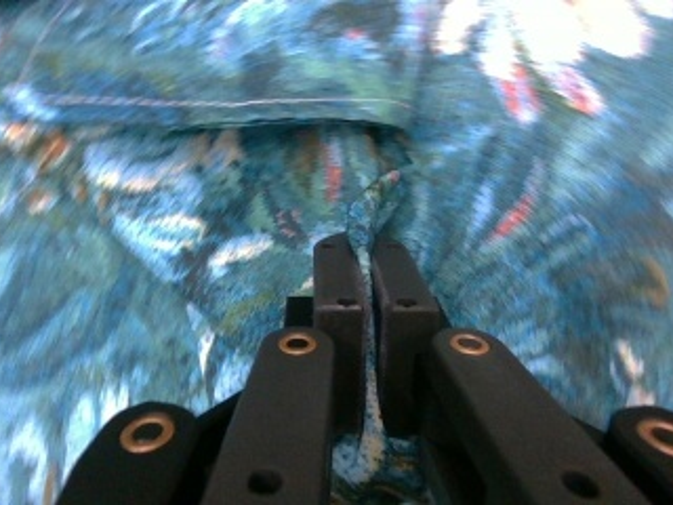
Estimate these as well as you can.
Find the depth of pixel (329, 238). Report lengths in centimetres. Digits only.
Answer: 10.3
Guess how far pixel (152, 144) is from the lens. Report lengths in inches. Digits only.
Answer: 4.6
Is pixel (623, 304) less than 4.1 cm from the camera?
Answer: No
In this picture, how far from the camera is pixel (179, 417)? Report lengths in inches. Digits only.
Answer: 2.4
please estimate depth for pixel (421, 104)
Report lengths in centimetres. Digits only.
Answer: 12.0
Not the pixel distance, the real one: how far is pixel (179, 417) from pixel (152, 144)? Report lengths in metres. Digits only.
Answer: 0.082
